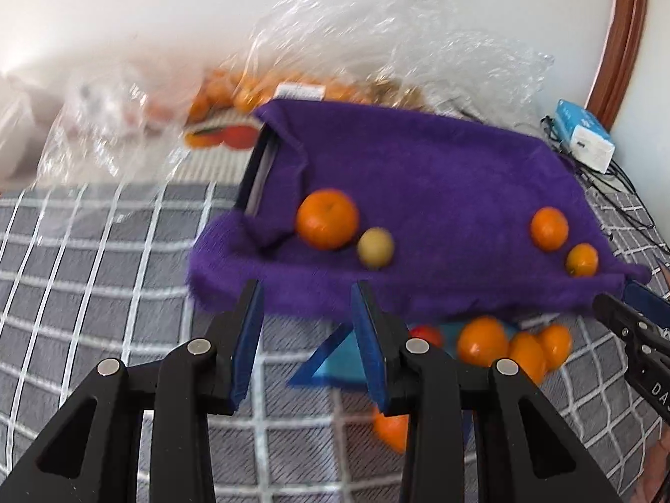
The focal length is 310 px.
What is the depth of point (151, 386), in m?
0.06
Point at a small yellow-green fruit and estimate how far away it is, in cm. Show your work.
Pixel: (376, 247)
Endpoints: (368, 229), (382, 267)
Size in the image = √((382 − 368)² + (267 − 229)²) = 40 px
Physical size ≈ 2.6 cm
Depth = focal length × physical size / size in the image = 310 × 2.6 / 40 = 20.1 cm
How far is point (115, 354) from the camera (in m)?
0.14
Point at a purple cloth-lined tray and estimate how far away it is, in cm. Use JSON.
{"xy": [437, 173], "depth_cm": 27.5}
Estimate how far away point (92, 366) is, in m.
0.14
